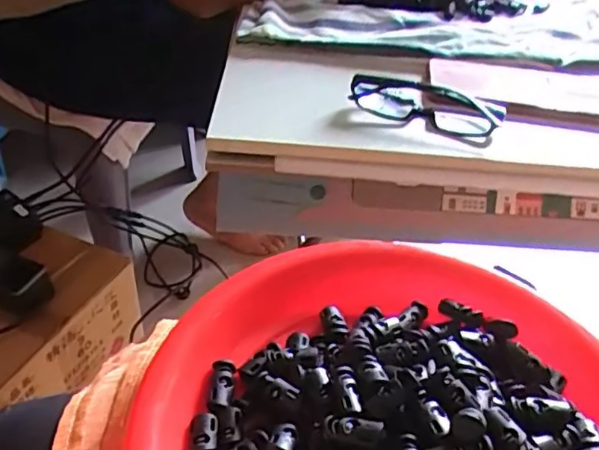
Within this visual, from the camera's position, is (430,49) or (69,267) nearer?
(430,49)

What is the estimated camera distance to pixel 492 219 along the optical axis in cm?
62.4

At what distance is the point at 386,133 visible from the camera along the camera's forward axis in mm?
526

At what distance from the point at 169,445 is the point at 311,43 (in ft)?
1.552

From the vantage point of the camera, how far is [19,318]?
0.716m

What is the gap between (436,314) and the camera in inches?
14.65

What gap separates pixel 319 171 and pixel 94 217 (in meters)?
0.575

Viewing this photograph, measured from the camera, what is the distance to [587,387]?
32.6 centimetres

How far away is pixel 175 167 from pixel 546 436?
1196mm

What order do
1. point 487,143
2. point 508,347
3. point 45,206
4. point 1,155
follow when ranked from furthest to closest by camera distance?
point 1,155 > point 45,206 > point 487,143 > point 508,347

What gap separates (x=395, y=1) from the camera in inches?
30.49

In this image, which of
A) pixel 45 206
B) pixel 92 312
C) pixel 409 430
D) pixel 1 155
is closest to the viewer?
pixel 409 430

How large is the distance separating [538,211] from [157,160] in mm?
1001

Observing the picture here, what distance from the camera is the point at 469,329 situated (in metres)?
0.349

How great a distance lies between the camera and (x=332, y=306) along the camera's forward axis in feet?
1.181

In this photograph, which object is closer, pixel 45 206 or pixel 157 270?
pixel 45 206

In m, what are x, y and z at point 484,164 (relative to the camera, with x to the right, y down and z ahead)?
(0.155, -0.050, 0.497)

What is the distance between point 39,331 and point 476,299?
55.5 centimetres

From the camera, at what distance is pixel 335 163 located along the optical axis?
50.5 cm

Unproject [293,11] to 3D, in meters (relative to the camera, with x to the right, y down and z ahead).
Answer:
(-0.008, -0.272, 0.758)

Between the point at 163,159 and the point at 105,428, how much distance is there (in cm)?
118.3

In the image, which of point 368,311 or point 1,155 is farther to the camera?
point 1,155

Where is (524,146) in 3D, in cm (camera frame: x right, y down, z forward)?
(20.0, -7.0, 52.9)
